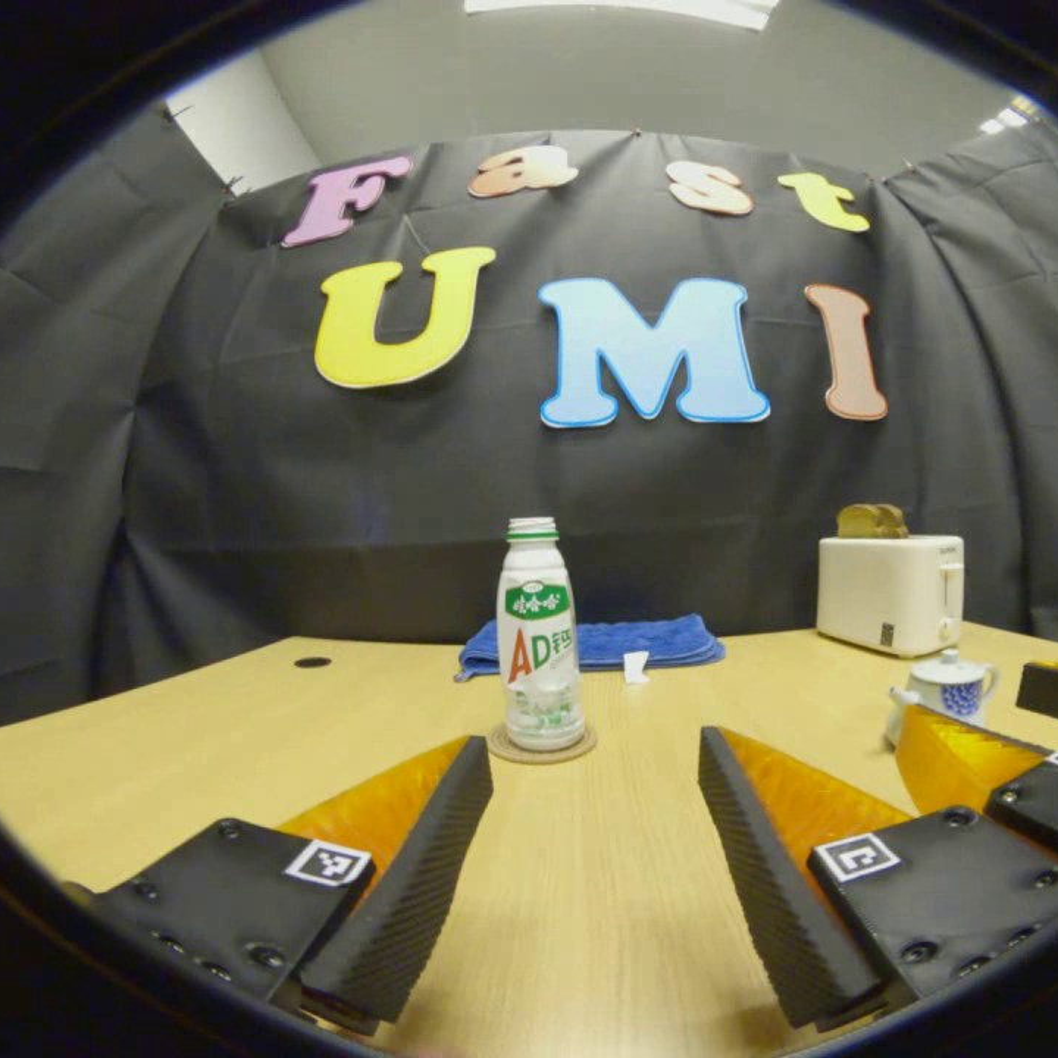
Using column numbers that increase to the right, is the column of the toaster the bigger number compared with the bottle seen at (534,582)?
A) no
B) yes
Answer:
B) yes
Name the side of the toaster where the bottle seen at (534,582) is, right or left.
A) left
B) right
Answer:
A) left
